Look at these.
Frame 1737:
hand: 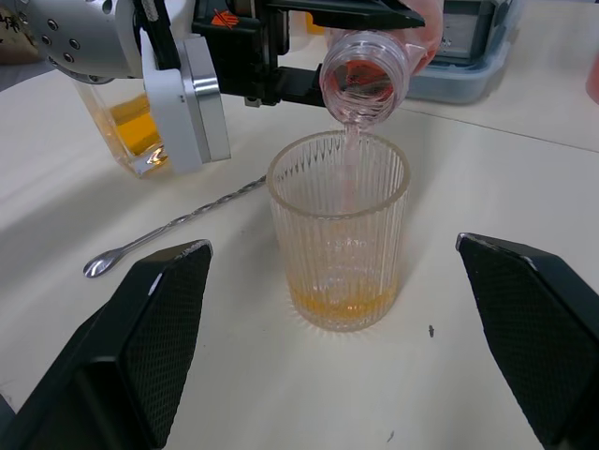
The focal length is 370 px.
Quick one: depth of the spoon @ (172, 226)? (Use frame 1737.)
Its depth is about 0.291 m.
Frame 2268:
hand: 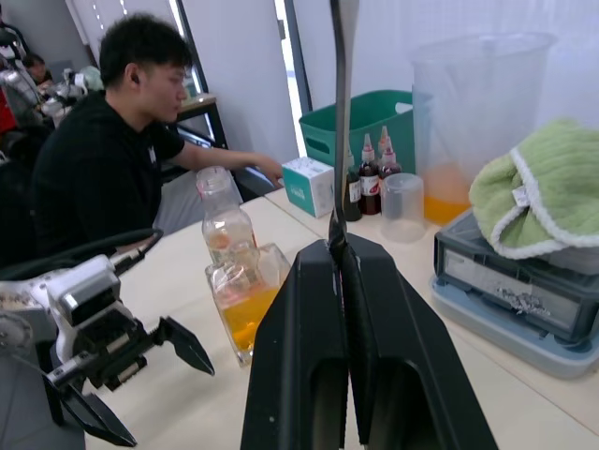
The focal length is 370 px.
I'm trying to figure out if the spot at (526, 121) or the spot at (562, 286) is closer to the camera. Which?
That's the spot at (562, 286).
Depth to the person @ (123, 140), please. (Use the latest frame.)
Roughly 0.988 m from the viewpoint.
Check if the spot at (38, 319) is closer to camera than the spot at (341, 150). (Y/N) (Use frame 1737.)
N.
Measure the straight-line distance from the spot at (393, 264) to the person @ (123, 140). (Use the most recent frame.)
Roughly 1.062 m in a straight line.
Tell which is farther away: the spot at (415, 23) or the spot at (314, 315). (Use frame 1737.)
The spot at (314, 315), by depth.
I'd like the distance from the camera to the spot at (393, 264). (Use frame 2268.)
Estimated at 0.076 m.
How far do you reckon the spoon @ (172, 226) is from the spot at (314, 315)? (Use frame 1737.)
Roughly 0.143 m.
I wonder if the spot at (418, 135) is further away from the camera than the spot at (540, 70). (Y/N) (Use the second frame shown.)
Y.
